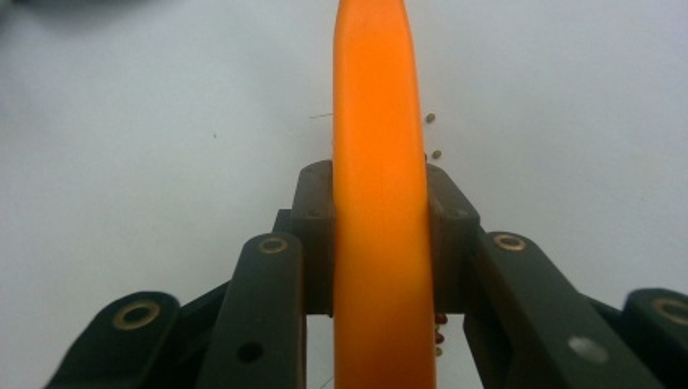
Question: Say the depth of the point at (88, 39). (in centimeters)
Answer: Around 24.8 centimeters.

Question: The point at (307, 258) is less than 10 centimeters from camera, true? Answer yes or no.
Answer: Yes.

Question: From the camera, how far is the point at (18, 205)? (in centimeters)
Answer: Around 20.9 centimeters.

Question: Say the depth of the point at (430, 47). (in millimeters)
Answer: Around 222 millimeters.

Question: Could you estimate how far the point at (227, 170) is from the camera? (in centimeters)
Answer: Around 20.5 centimeters.

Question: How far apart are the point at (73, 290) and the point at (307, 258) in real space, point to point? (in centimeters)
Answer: Around 18.1 centimeters.

